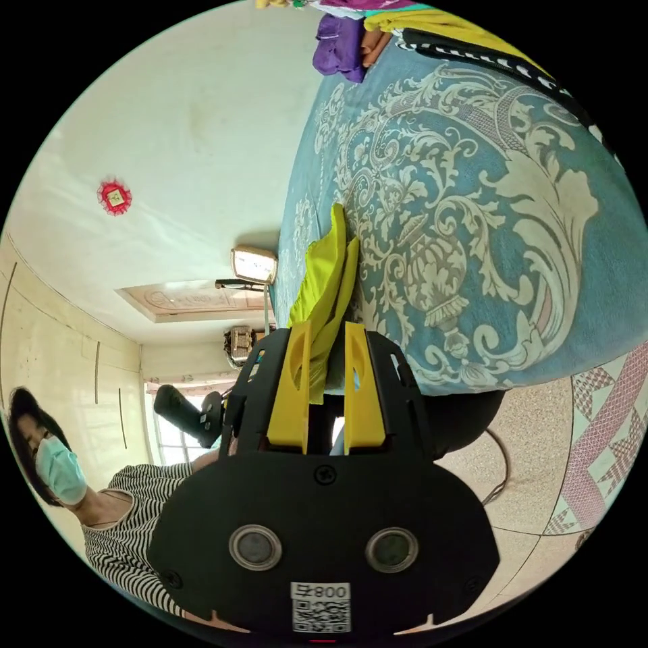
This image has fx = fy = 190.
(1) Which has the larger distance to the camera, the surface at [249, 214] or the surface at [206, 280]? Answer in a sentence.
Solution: Checking the surface at [249, 214] against the surface at [206, 280], the farther from the camera turns out to be the surface at [206, 280].
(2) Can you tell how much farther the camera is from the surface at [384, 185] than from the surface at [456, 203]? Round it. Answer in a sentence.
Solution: The surface at [384, 185] sits deeper in the scene than the surface at [456, 203], by 10 centimetres.
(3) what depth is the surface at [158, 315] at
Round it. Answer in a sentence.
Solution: In this image, the depth of the surface at [158, 315] is roughly 263 centimetres.
